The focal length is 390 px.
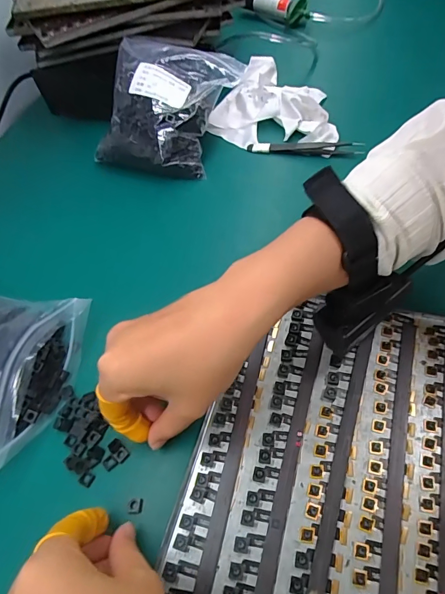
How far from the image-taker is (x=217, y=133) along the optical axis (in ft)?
1.56

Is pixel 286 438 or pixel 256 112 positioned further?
pixel 256 112

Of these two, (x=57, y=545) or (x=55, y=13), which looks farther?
(x=55, y=13)

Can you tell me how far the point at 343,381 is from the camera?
0.28 metres

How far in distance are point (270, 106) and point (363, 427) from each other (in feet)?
1.23

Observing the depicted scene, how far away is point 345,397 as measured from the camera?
0.28 metres

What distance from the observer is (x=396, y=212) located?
226 millimetres

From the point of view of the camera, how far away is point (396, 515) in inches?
9.13

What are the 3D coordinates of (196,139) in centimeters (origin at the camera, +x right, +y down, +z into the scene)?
(-2.7, -17.0, 43.1)

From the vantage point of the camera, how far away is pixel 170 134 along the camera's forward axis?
1.352 feet

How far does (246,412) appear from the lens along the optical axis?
0.28 m

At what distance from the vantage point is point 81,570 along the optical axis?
0.583ft

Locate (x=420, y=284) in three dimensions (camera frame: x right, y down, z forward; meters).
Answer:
(0.154, -0.009, 0.290)

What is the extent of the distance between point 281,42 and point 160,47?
0.16 m

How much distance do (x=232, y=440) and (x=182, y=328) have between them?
0.10m

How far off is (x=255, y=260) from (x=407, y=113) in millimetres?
683

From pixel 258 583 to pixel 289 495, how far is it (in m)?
0.05

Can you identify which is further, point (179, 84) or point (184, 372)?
point (179, 84)

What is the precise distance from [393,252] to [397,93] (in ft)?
2.05

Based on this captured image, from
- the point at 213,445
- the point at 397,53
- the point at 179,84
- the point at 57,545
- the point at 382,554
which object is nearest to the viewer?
the point at 57,545

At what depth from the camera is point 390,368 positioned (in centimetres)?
28.3

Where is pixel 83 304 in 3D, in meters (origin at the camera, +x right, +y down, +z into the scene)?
(-0.114, 0.007, 0.332)

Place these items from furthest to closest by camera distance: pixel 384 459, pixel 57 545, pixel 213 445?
pixel 213 445, pixel 384 459, pixel 57 545
